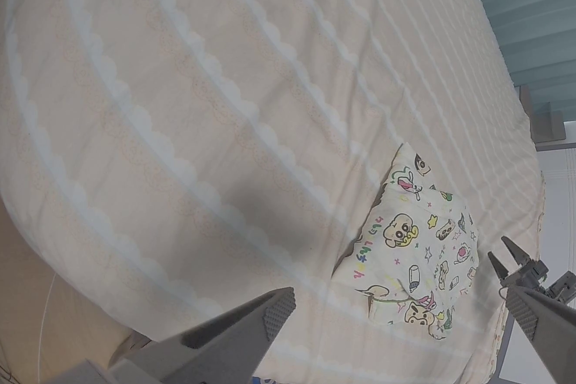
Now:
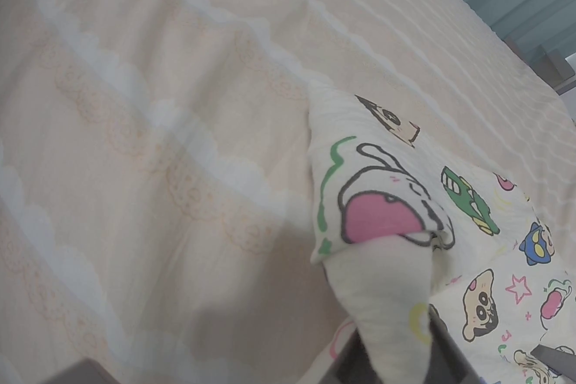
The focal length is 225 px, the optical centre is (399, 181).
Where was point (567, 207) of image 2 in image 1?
[499, 233]
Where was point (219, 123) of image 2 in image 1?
[371, 156]
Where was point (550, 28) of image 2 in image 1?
[564, 93]
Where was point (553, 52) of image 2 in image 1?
[556, 112]
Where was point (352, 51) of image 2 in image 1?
[414, 123]
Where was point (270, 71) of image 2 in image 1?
[387, 135]
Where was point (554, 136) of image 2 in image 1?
[515, 185]
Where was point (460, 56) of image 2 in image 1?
[469, 118]
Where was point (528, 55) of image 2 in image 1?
[536, 106]
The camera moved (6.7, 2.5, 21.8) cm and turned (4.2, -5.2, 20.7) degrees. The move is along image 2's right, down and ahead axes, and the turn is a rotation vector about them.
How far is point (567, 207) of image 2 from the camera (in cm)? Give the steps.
Match in image 1: (499, 233)
Lens distortion: too large to triangulate
Depth by eye ≈ 40.2 cm
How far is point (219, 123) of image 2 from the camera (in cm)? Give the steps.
Match in image 1: (371, 156)
Lens distortion: too large to triangulate
Depth by eye ≈ 8.5 cm
